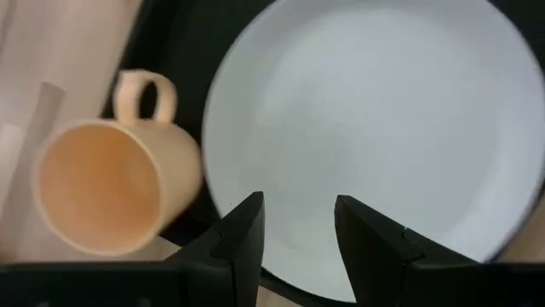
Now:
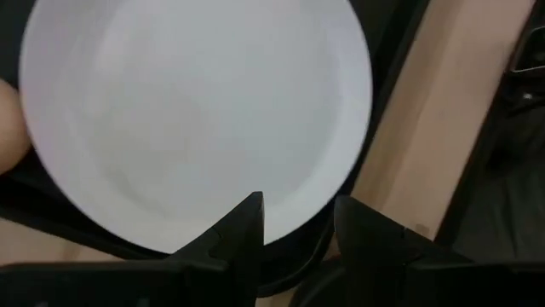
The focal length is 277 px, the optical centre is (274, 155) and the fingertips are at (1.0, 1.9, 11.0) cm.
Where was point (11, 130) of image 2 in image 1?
[193, 174]
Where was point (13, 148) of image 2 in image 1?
[190, 190]
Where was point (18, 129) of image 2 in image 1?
[197, 174]
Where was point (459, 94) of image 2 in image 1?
out of view
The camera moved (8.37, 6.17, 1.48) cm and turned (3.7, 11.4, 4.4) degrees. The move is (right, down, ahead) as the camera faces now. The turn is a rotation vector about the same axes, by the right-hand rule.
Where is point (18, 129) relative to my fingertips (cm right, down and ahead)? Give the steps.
Match in image 1: (197, 174)
Lens distortion: small
With the camera's turn undone = (197, 174) rotated by (-3.7, -11.4, -4.4) degrees = (135, 203)
Shift in x = 135 - 18 = 117 px
Pixels from centre = 135 - 274 = -139 px
Depth = (focal length · move right - pixels from centre · move ahead) / shift = (277 · 8.37 - (-139) · 1.48) / 117 = (2318.49 - (-205.72)) / 117 = 2524.21 / 117 = 21.6 cm
Right of the camera ≈ -20.3 cm
Down from the camera ≈ -2.1 cm
From the fingertips = (right, down, depth) - fingertips = (-20.3, -2.1, 21.6) - (1.0, 1.9, 11.0) = (-21.3, -4.0, 10.6) cm
Would the fingertips close on that exact spot? no
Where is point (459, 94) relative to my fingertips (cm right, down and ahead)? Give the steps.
Match in image 1: out of view, so can't triangulate
Depth by eye ≈ 28.1 cm
Right of the camera ≈ 19.0 cm
Down from the camera ≈ -6.3 cm
From the fingertips = (right, down, depth) - fingertips = (19.0, -6.3, 28.1) - (1.0, 1.9, 11.0) = (18.0, -8.2, 17.1) cm
Would the fingertips close on that exact spot? no
